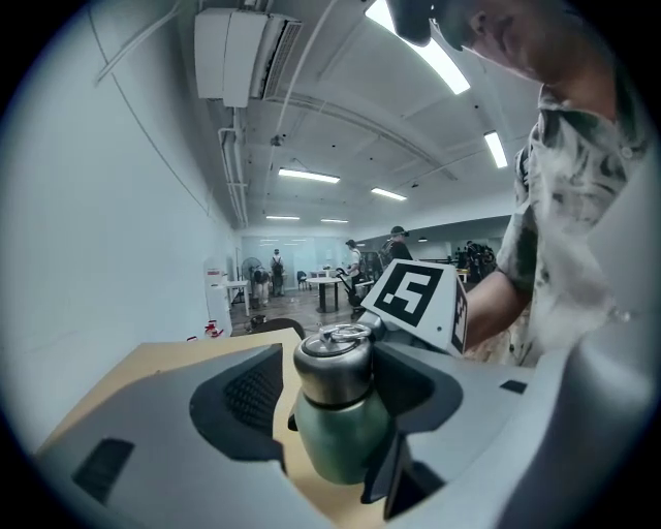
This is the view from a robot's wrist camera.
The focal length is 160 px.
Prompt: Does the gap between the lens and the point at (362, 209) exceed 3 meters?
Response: Yes

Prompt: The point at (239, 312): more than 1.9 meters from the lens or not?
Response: Yes

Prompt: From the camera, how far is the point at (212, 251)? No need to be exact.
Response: 2.6 meters

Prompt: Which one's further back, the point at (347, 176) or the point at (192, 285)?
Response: The point at (347, 176)

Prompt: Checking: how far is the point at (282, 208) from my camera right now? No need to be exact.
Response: 5.4 meters

